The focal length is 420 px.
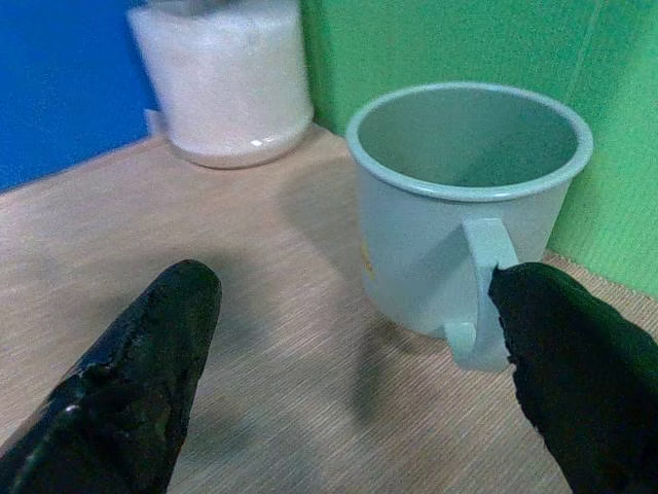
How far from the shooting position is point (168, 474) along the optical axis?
71mm

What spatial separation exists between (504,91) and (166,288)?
16.4cm

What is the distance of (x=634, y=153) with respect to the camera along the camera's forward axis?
0.573 feet

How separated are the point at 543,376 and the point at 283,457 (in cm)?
10.5

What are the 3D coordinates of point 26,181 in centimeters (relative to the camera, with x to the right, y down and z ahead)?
(-23.1, -4.6, 31.7)

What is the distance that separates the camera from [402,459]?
14.7 centimetres

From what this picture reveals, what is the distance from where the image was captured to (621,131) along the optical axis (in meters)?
0.17

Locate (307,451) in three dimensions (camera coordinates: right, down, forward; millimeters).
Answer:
(-8, 76, 152)

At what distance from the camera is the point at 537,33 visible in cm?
18.4

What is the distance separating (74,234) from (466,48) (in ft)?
0.83

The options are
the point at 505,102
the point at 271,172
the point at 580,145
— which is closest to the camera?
the point at 580,145

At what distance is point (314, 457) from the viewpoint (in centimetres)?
14.9

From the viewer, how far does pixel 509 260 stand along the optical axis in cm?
11.5

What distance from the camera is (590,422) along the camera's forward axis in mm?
67

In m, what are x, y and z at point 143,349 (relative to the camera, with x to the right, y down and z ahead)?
(-0.029, 0.017, 0.065)

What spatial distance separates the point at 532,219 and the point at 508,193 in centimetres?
2.1

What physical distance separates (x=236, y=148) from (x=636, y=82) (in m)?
0.22

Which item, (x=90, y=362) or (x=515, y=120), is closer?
(x=90, y=362)

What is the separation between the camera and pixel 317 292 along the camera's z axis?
210mm

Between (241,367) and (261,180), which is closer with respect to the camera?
(241,367)

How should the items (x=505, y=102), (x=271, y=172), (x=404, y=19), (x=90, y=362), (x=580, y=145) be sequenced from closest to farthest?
(x=90, y=362)
(x=580, y=145)
(x=505, y=102)
(x=404, y=19)
(x=271, y=172)

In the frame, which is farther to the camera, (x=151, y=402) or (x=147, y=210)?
(x=147, y=210)

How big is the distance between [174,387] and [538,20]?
0.20m
